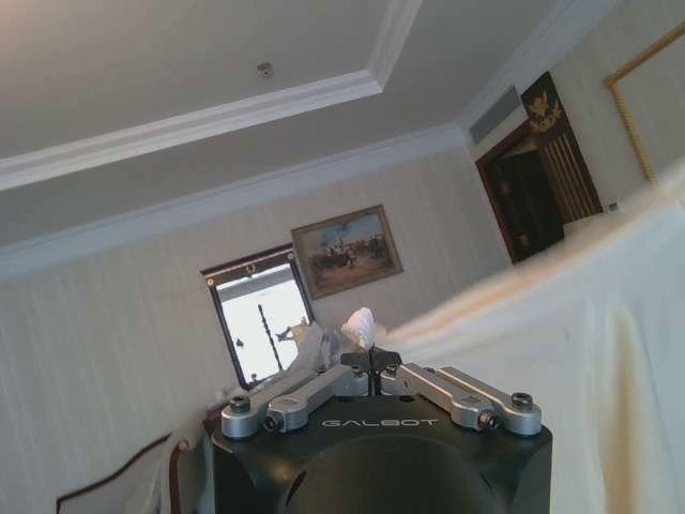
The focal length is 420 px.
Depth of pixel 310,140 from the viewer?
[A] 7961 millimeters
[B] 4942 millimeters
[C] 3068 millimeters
C
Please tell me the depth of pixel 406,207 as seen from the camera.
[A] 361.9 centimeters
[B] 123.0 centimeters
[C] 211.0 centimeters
A
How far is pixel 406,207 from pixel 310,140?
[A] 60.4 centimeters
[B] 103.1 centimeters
B
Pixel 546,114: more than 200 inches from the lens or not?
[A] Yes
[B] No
B
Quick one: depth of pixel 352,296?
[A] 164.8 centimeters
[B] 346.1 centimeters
B
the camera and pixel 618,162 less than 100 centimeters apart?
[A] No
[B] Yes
A
